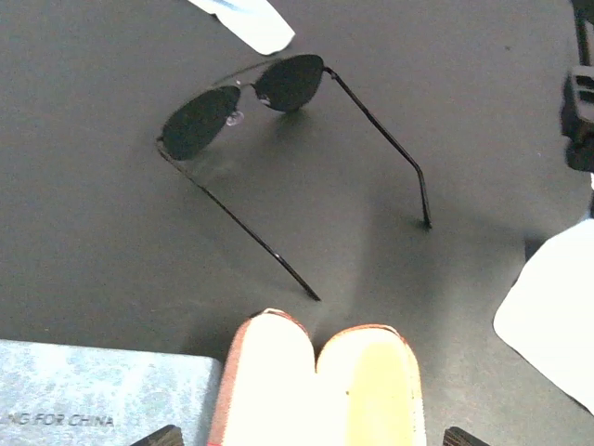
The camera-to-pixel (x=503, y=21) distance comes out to 445 mm.
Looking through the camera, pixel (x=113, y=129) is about 300 mm away.
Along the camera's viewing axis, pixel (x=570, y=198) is 334 mm out.
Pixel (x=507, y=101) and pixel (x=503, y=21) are 131 mm apart.
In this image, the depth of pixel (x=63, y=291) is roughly 240 mm.
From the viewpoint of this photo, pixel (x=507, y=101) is 381 mm away.
